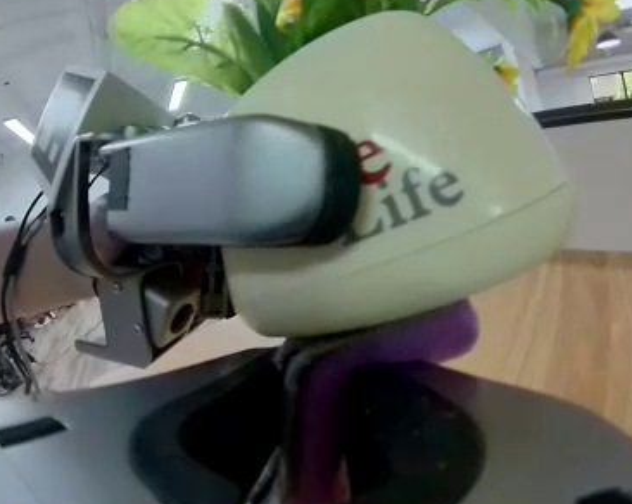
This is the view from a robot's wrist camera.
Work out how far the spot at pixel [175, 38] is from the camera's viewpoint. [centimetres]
around 8.3 cm
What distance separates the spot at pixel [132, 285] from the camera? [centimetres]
around 11.7 cm
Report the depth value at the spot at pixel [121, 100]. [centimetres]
around 10.4 cm
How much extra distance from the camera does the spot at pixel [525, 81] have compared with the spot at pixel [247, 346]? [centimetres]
around 270.7 cm
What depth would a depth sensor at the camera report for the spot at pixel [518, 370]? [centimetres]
around 24.1 cm
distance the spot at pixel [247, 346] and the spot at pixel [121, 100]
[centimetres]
around 40.4 cm
